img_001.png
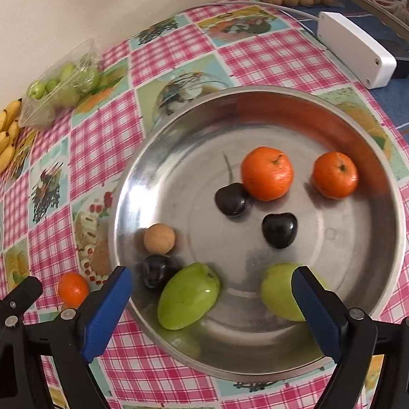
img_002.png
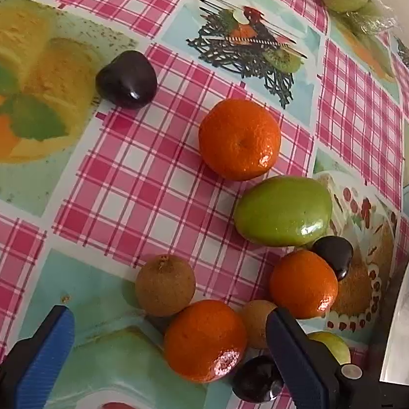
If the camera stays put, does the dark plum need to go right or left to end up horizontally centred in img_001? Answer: Left
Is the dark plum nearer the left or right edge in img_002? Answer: Left
